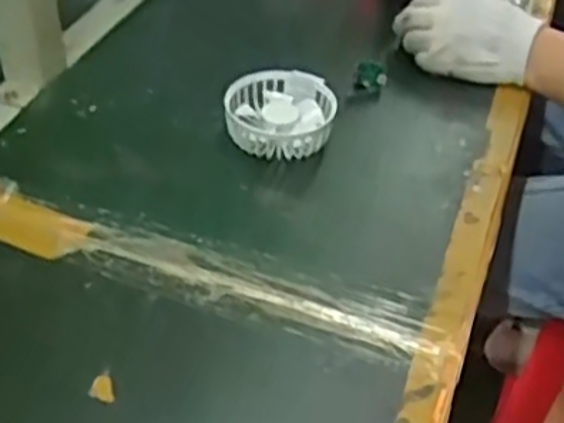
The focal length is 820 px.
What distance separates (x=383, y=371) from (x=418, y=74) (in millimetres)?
356

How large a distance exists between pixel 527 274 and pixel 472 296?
30.7 cm

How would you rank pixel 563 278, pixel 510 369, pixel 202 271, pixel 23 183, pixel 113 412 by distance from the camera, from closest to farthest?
1. pixel 113 412
2. pixel 202 271
3. pixel 23 183
4. pixel 563 278
5. pixel 510 369

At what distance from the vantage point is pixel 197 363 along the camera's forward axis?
513 mm

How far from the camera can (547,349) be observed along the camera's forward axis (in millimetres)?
1170

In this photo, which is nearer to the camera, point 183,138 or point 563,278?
point 183,138

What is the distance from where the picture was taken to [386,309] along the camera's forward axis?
0.550 metres

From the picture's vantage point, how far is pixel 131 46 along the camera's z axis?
31.12 inches

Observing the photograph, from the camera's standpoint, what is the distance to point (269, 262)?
0.575 m

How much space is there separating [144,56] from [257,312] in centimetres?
33.4

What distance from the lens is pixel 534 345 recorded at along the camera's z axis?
117.4cm

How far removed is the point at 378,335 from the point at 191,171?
21.6cm

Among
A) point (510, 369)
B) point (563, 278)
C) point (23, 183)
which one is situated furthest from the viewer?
point (510, 369)

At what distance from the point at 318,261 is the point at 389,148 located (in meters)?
0.156

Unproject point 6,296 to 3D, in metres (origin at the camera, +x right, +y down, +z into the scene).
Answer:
(-0.182, 0.056, 0.542)

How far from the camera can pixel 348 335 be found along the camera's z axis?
1.748 ft

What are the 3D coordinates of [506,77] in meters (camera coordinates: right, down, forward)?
(0.209, -0.125, 0.762)

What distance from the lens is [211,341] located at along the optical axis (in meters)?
0.526

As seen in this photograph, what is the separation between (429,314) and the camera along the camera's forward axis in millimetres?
548

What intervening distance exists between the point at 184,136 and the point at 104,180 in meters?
0.081

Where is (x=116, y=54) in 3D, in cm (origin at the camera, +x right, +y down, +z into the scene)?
(-15.3, -14.4, 76.1)

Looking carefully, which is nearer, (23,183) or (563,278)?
(23,183)

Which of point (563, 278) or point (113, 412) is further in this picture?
point (563, 278)
